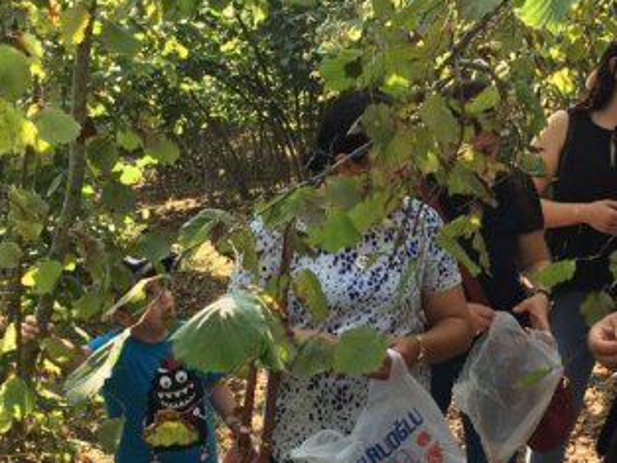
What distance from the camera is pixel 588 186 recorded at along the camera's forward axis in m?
3.60

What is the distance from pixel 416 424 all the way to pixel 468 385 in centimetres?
54

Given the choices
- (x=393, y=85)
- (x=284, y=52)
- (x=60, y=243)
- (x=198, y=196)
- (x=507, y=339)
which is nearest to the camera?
(x=393, y=85)

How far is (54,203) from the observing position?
3660mm

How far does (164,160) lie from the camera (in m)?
2.58

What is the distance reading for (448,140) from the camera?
1.85 m

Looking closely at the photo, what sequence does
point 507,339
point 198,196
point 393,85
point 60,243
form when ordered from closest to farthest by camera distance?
1. point 393,85
2. point 60,243
3. point 507,339
4. point 198,196

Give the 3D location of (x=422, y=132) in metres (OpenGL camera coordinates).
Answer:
(0.21, 0.18, -1.84)

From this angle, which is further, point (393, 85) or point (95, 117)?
point (95, 117)

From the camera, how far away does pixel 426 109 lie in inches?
71.8

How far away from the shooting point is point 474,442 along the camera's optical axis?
3368 millimetres

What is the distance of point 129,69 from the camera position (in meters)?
4.95

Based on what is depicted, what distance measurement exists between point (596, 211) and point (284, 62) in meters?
8.74

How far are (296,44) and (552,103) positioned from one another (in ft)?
25.0

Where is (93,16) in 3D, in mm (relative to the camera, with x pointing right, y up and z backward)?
(-450, 452, -2269)

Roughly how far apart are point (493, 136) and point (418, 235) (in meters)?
0.44

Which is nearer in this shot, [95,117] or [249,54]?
[95,117]

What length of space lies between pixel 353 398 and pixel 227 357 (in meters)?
1.08

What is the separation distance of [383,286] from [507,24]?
2.53 feet

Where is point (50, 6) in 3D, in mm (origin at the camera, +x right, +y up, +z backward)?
(-502, 438, -2116)

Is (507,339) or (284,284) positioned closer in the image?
(284,284)

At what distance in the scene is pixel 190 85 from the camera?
37.1ft

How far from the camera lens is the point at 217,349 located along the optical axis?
1569 mm
